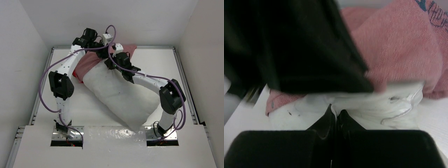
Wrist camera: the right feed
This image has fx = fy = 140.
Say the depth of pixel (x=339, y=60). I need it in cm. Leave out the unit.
8.0
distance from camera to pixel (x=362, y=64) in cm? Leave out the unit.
11.1
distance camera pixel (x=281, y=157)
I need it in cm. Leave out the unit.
3.0
